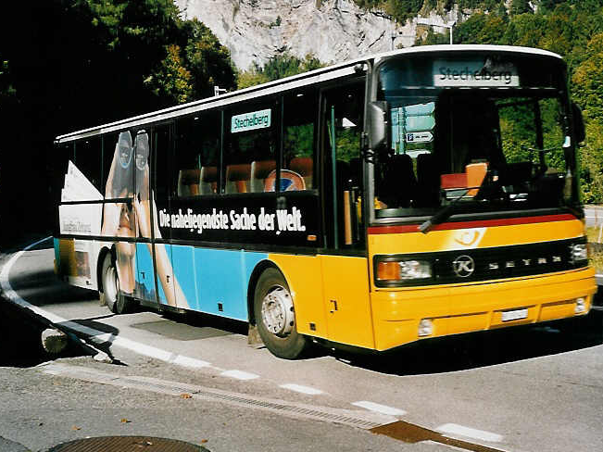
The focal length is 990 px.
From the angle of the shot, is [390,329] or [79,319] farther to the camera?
[79,319]

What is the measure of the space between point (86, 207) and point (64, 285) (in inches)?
178

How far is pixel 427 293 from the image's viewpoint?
887 cm

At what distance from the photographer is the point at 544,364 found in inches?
387

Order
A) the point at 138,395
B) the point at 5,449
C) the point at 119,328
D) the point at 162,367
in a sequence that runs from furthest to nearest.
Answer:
the point at 119,328
the point at 162,367
the point at 138,395
the point at 5,449

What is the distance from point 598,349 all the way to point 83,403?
556cm

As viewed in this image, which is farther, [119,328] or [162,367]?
[119,328]

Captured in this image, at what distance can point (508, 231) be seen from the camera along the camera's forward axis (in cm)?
925

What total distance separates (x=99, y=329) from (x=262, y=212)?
398cm

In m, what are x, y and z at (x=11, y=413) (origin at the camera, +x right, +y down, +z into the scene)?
(-2.24, 1.45, 7.72)

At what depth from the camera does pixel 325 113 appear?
9.92 m

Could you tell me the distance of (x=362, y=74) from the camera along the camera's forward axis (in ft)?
30.4

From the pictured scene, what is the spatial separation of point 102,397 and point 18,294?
37.2 feet

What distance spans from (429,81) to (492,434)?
346 cm

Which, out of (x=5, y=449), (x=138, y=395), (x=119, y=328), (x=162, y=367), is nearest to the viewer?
(x=5, y=449)

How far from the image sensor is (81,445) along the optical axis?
6.83m

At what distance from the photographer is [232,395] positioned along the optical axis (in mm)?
8834

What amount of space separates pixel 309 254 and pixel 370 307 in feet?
4.17

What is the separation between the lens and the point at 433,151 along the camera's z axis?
29.7ft

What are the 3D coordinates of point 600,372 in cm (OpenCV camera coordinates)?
(285, 140, 930)

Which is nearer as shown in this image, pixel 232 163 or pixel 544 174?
pixel 544 174

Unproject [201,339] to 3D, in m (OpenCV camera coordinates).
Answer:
(-1.27, 1.44, 12.60)

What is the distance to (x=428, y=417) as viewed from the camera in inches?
309
